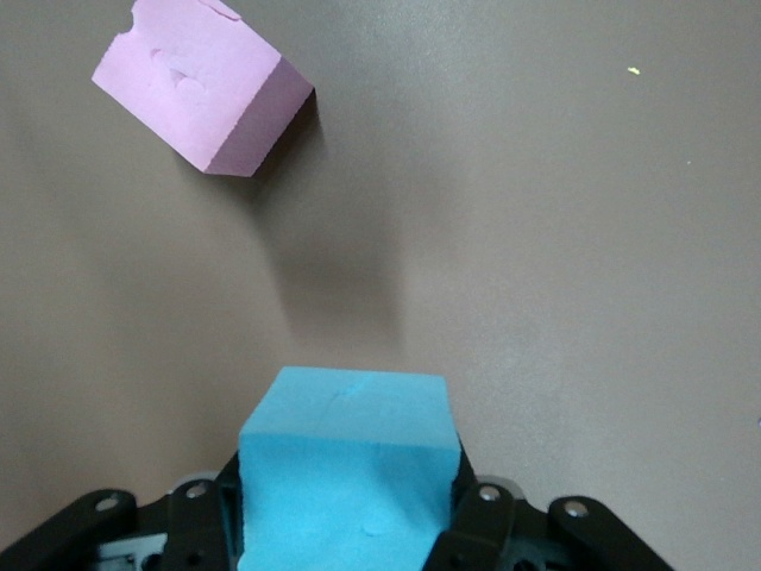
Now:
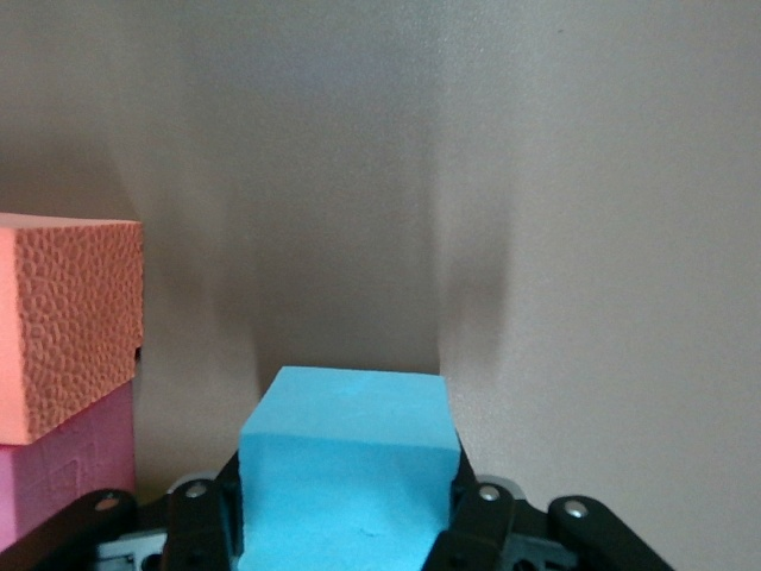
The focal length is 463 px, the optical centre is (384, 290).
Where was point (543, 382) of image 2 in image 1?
out of view
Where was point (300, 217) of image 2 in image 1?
hidden
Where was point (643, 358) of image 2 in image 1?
hidden
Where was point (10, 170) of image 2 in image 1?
hidden
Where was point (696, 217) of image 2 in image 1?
hidden
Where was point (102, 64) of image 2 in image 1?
[122, 473]
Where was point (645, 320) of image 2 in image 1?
hidden
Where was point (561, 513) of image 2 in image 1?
on the gripper
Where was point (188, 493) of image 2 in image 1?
on the gripper
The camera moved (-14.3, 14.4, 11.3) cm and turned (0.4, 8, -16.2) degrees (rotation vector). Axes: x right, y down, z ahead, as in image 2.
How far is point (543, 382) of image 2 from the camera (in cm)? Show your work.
Match in image 1: out of view, so can't triangulate
Estimated depth ≈ 18.0 cm
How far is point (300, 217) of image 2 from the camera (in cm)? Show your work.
Match in image 1: hidden, so can't triangulate
Estimated depth ≈ 16.9 cm
